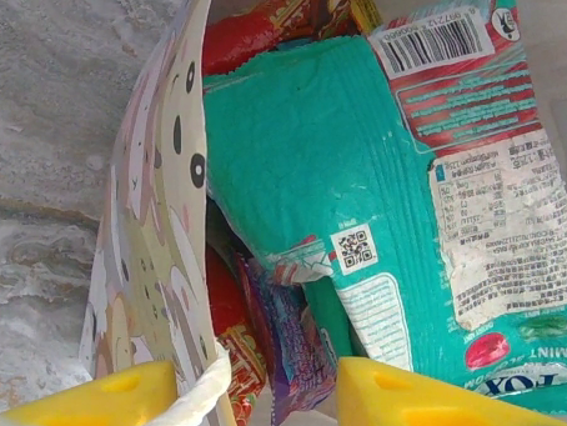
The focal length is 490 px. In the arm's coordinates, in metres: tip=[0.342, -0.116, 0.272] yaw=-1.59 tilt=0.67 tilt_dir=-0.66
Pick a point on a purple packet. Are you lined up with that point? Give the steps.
Purple packet: at (285, 337)
Where the gripper would land if it went straight down: (96, 282)
Gap right in the image ≈ 0.052 m
Gap up in the image ≈ -0.011 m
Image right, in the arm's axes = (cos(yaw), sin(yaw)) = (cos(-1.59), sin(-1.59)) = (-0.019, -1.000)
Image up, in the arm's axes = (-sin(yaw), cos(yaw)) = (1.000, -0.019)
Move = gap right × image right + gap up × image up = 0.052 × (-0.019, -1.000) + (-0.011) × (1.000, -0.019) = (-0.012, -0.052) m
New position = tip + move = (0.342, -0.116) + (-0.012, -0.052) = (0.330, -0.168) m
Length of the move = √((-0.012)² + (-0.052)²) = 0.053 m
Lined up (within 0.02 m)? 0.053 ≥ 0.02, so no
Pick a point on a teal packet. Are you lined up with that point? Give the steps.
Teal packet: at (404, 188)
Where the gripper would land if it went straight down: (96, 282)
Gap right in the image ≈ 0.060 m
Gap up in the image ≈ 0.042 m
Image right, in the arm's axes = (cos(yaw), sin(yaw)) = (cos(-1.59), sin(-1.59)) = (-0.019, -1.000)
Image up, in the arm's axes = (-sin(yaw), cos(yaw)) = (1.000, -0.019)
Move = gap right × image right + gap up × image up = 0.060 × (-0.019, -1.000) + 0.042 × (1.000, -0.019) = (0.041, -0.061) m
New position = tip + move = (0.342, -0.116) + (0.041, -0.061) = (0.383, -0.177) m
Length of the move = √(0.041² + (-0.061)²) = 0.073 m
Lined up (within 0.02 m)? 0.073 ≥ 0.02, so no
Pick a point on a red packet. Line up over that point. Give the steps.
Red packet: at (266, 25)
Where the gripper would land if it went straight down: (96, 282)
Gap right in the image ≈ 0.037 m
Gap up in the image ≈ 0.105 m
Image right, in the arm's axes = (cos(yaw), sin(yaw)) = (cos(-1.59), sin(-1.59)) = (-0.019, -1.000)
Image up, in the arm's axes = (-sin(yaw), cos(yaw)) = (1.000, -0.019)
Move = gap right × image right + gap up × image up = 0.037 × (-0.019, -1.000) + 0.105 × (1.000, -0.019) = (0.104, -0.039) m
New position = tip + move = (0.342, -0.116) + (0.104, -0.039) = (0.446, -0.155) m
Length of the move = √(0.104² + (-0.039)²) = 0.111 m
Already lined up (within 0.02 m)? 0.111 ≥ 0.02, so no
